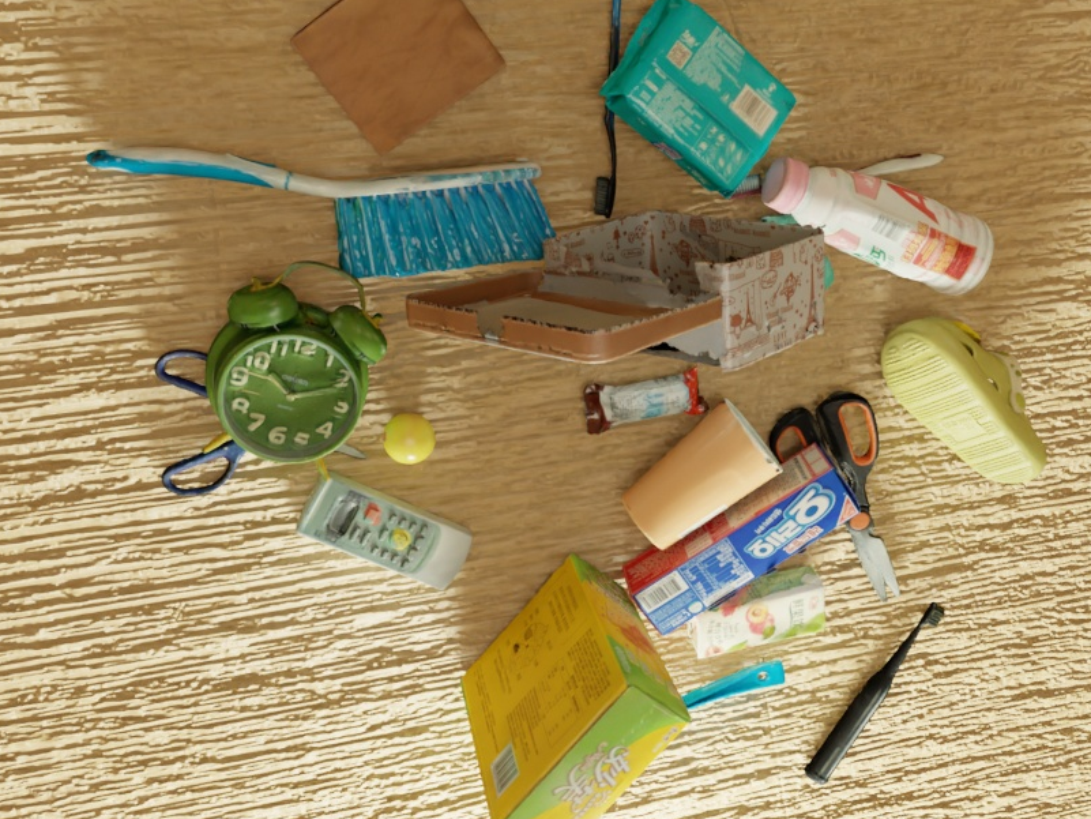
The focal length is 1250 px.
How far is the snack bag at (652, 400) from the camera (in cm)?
103.1
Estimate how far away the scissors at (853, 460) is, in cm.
113.2
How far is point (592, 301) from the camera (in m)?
0.821
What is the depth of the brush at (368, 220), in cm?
89.6
